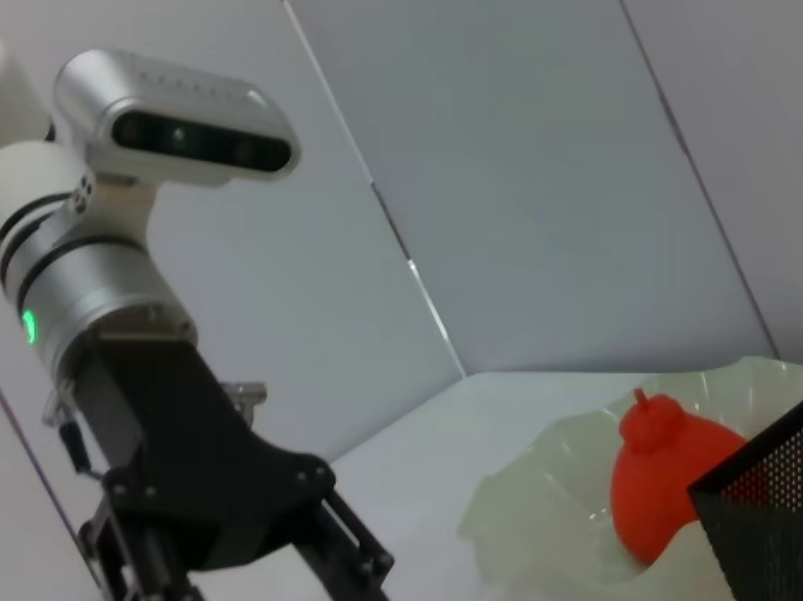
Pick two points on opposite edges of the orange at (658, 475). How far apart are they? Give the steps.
True size: about 7.7 cm
Edge pixels: (623, 543), (691, 414)
Size in the image = sqrt((691 - 623)^2 + (543 - 414)^2) = 146 px
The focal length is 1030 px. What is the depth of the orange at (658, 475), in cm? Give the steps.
Depth = focal length * true size / size in the image = 1030 * 7.7 / 146 = 54.3 cm
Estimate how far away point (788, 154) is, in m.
0.679
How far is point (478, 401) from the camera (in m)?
0.981
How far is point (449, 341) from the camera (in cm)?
109.0
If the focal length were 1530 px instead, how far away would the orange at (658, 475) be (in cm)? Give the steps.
Depth = focal length * true size / size in the image = 1530 * 7.7 / 146 = 80.7 cm
